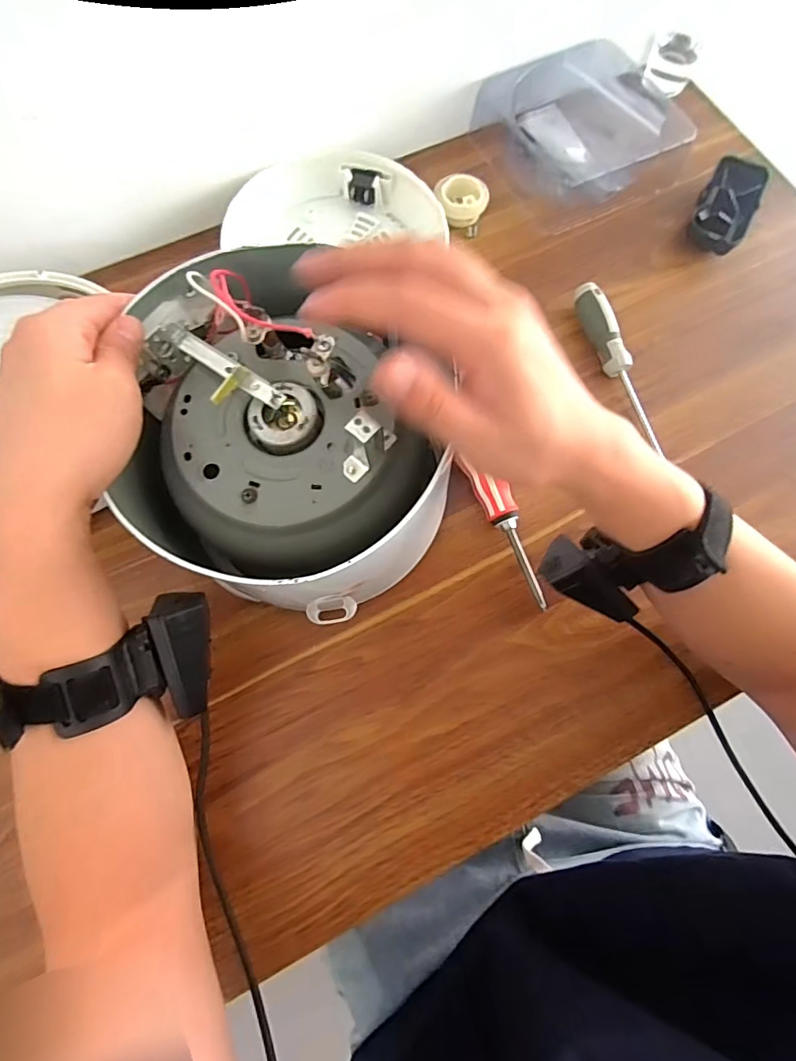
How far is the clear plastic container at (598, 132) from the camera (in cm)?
52.1
